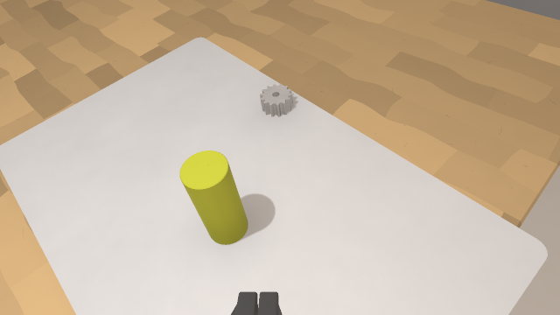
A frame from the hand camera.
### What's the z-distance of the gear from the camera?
14.3in

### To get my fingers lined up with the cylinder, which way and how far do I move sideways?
left by 1.4in

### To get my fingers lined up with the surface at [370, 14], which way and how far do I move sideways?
right by 4.7in

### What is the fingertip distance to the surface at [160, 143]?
10.5in

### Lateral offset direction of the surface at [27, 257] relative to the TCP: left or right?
left

